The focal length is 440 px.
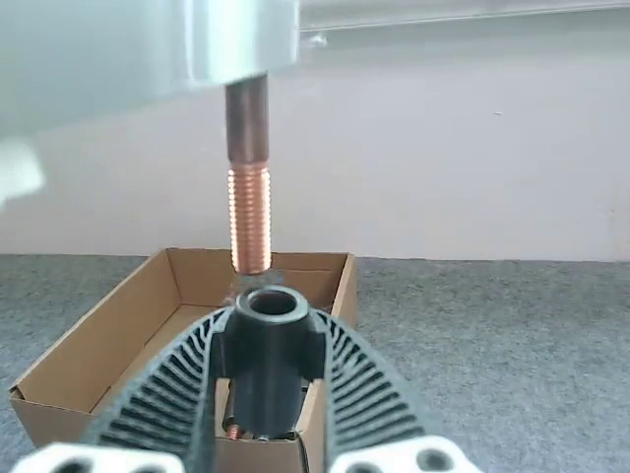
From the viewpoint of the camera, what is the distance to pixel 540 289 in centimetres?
42.8

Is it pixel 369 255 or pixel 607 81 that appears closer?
pixel 607 81

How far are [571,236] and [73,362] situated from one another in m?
0.445

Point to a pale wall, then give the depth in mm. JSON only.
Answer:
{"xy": [472, 148], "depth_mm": 419}

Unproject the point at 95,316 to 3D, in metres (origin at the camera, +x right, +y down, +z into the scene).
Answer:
(-0.165, 0.058, 0.325)

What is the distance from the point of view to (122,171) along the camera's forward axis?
19.73 inches

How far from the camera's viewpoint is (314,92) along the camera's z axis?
0.420 m

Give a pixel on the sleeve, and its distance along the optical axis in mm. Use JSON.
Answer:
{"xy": [266, 366], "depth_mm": 111}

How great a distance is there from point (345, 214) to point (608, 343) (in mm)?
261

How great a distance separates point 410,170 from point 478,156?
0.064 metres

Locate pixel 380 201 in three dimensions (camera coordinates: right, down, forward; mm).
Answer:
(60, -37, 462)

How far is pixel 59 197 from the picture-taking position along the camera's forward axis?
533mm

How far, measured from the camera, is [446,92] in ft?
1.309

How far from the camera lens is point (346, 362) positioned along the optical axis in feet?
0.330

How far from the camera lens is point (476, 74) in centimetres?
38.7

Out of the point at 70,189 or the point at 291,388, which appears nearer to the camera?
the point at 291,388

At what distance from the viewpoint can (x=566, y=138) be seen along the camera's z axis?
399 mm

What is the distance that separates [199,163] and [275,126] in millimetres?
97

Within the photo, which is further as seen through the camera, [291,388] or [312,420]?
[312,420]
